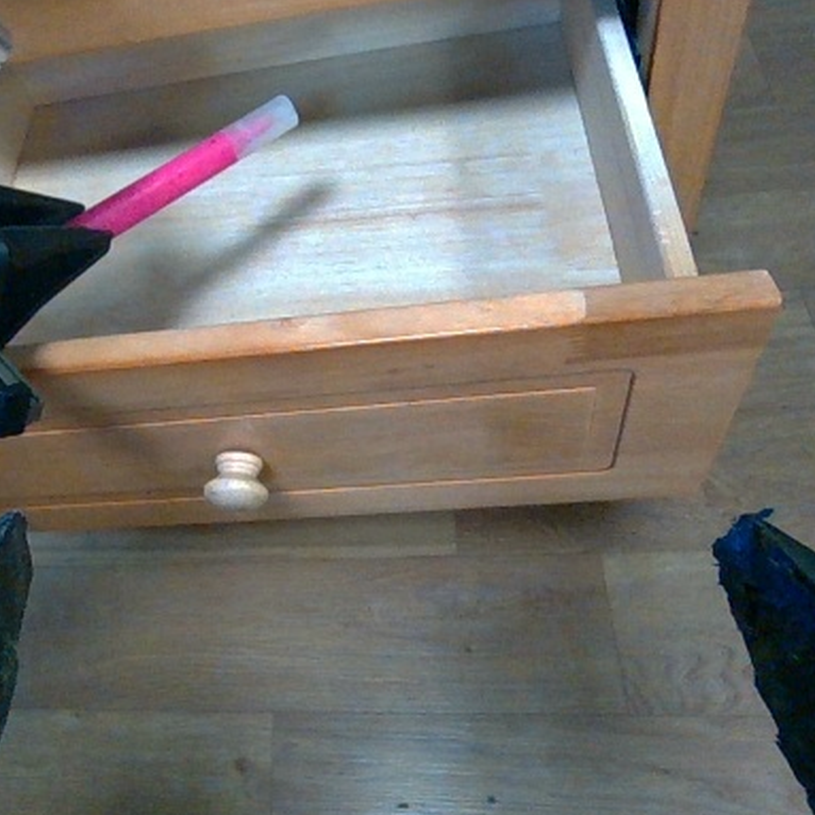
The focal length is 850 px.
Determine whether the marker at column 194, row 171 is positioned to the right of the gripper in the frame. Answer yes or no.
no
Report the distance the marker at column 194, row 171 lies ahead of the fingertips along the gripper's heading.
27.8 centimetres
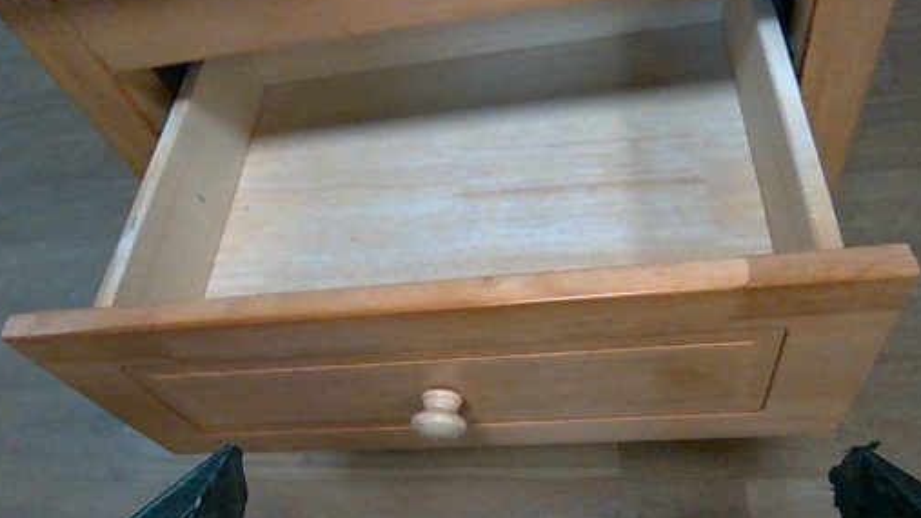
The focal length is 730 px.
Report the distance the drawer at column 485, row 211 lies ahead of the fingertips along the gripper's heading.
32.6 centimetres
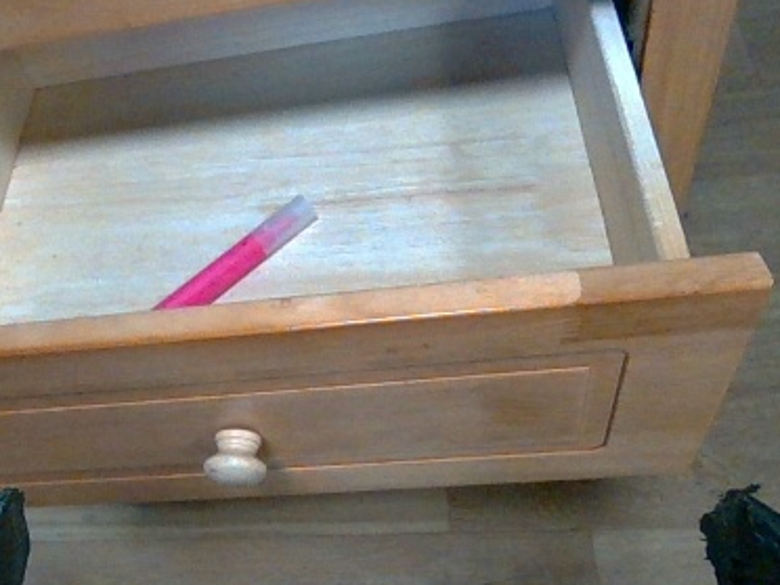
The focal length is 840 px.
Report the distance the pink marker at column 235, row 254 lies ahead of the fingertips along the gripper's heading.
30.4 centimetres
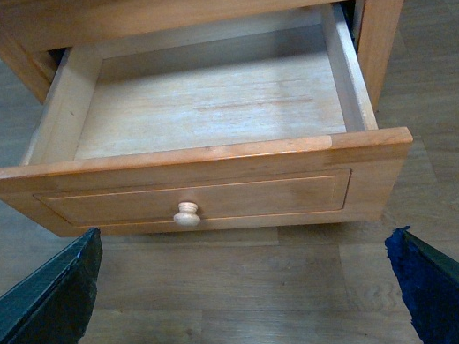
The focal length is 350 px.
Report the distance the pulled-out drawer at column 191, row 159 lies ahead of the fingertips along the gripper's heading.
15.7 centimetres
